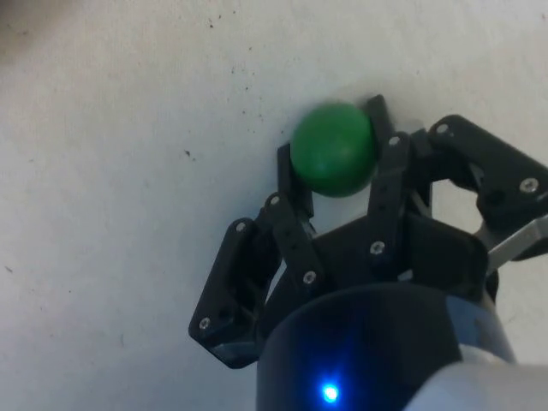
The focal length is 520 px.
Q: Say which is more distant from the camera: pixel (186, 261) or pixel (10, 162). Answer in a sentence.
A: Pixel (186, 261), it's more distant.
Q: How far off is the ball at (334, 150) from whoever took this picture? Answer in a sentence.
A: The ball at (334, 150) sits about 22.6 cm away.
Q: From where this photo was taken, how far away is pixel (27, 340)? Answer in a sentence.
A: I'd say 33.2 cm.
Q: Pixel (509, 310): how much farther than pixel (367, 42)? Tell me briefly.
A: Something like 12.0 cm.
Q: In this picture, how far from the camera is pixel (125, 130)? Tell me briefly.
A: Around 25.3 cm.
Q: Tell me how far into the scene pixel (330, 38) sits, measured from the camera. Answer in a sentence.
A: I'd estimate 23.5 cm.
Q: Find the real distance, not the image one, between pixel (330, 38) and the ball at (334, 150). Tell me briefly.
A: approx 5.2 cm
